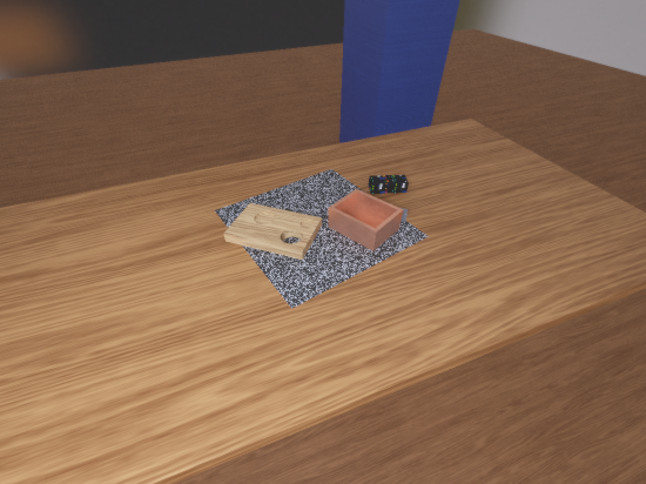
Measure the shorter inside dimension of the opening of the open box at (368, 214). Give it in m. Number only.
0.076

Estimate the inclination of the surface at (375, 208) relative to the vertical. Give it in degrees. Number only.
2

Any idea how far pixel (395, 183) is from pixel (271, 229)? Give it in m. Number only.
0.310

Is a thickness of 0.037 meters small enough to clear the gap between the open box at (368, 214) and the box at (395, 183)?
yep

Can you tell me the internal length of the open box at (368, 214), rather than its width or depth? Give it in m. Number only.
0.099

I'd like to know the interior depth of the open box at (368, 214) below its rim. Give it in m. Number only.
0.039

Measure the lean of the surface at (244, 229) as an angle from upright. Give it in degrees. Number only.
90

